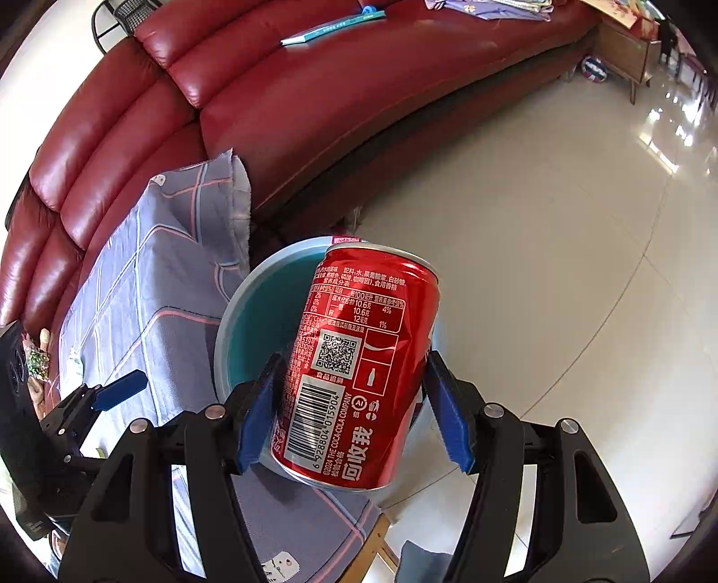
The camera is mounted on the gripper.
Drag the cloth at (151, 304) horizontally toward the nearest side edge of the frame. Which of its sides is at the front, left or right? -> Left
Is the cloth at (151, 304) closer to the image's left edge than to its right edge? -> Yes
